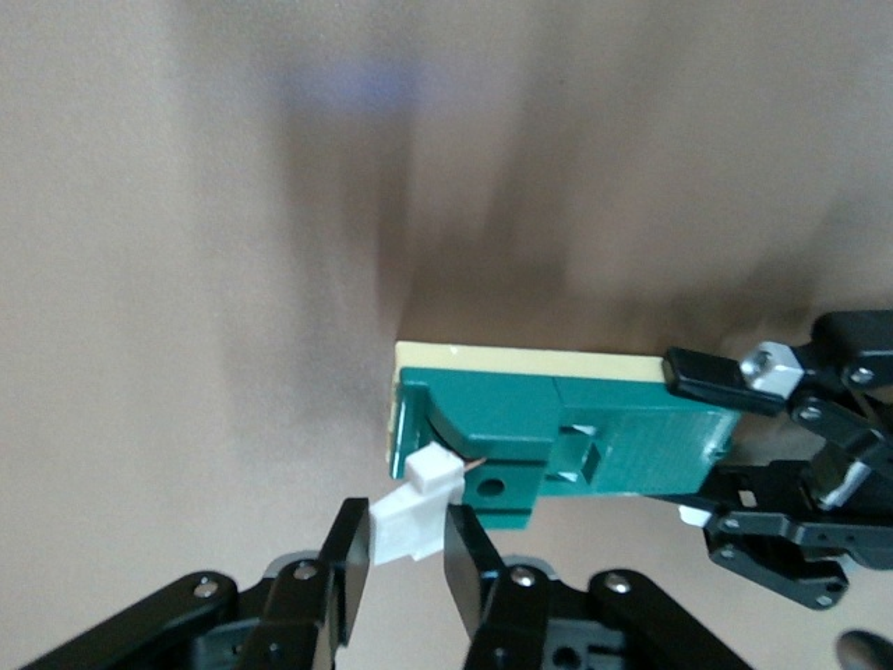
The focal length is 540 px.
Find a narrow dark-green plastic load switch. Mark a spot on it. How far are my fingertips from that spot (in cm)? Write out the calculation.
Where the fingertips would meet: at (414, 533), depth ≈ 16.4 cm
Narrow dark-green plastic load switch: at (563, 422), depth ≈ 17.4 cm
Forward = object depth − fingertip depth = 17.4 − 16.4 = 1.0 cm
Right of the fingertips ≈ 4.7 cm
Down from the fingertips ≈ -3.2 cm
Distance = √(forward² + right² + down²) = √(1.0² + 4.7² + (-3.2)²) = 5.8 cm
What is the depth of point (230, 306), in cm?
17.5
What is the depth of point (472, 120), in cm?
15.6
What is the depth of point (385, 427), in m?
0.21
